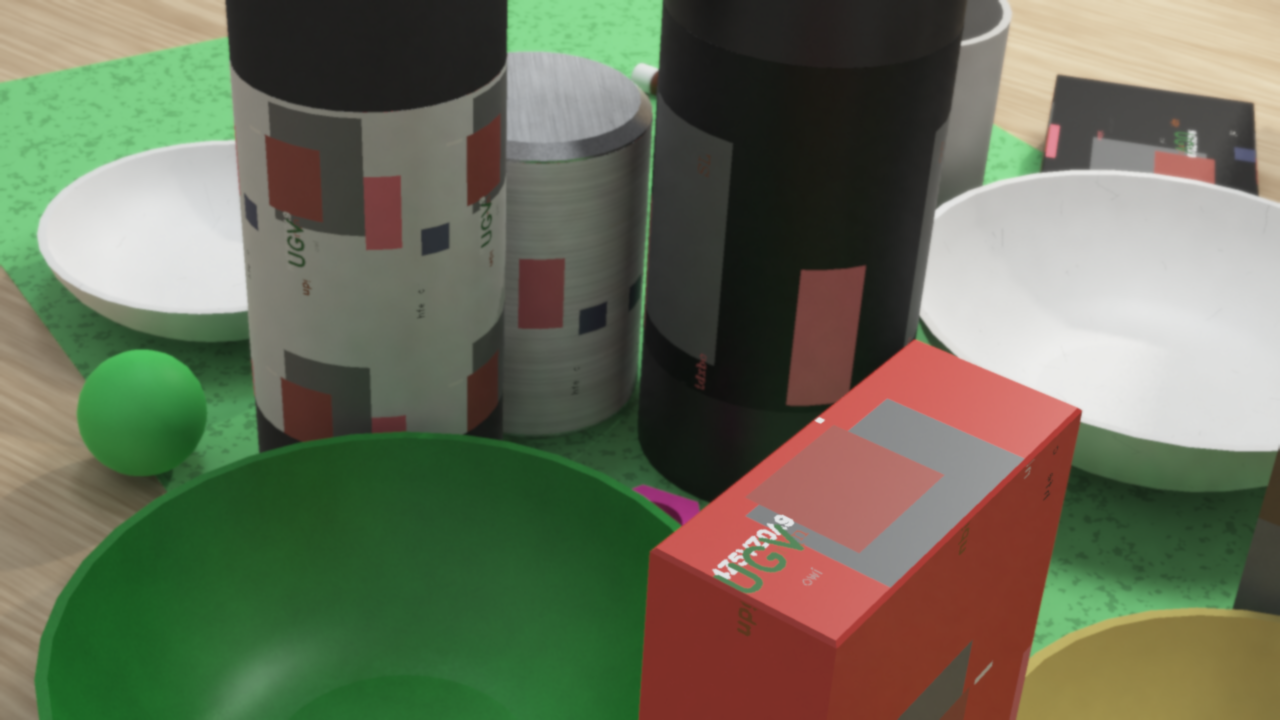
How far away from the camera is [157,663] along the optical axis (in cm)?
50.2

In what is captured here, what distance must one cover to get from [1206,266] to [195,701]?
0.404 m

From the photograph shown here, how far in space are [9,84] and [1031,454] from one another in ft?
2.000

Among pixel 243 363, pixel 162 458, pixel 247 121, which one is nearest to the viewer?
pixel 247 121

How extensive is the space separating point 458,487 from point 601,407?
3.83 inches

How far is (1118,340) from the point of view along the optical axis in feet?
2.282

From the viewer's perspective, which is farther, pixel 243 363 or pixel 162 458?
pixel 243 363

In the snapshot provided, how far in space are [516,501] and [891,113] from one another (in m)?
0.152

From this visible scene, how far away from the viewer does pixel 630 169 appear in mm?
591

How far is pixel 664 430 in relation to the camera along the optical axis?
2.003 feet

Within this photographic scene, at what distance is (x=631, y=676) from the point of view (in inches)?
20.15

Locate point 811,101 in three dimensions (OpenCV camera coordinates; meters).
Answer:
(0.047, -0.071, 0.526)

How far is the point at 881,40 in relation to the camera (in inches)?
20.43

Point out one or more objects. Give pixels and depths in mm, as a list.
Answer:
- ball [141,413]: 582 mm

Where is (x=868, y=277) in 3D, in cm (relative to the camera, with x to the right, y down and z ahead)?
(6.7, -2.4, 56.3)

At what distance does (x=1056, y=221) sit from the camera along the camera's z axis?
709 millimetres

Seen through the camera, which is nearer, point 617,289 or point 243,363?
point 617,289

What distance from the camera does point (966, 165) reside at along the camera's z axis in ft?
2.319
